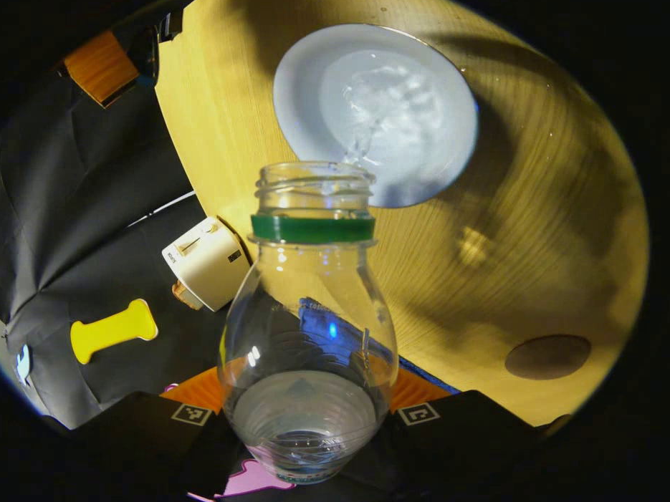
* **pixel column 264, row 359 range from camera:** 2.5 in
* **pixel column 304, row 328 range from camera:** 2.6 in
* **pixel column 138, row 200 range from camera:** 18.8 in
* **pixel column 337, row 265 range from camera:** 2.9 in
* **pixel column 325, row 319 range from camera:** 2.7 in
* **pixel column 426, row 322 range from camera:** 8.8 in
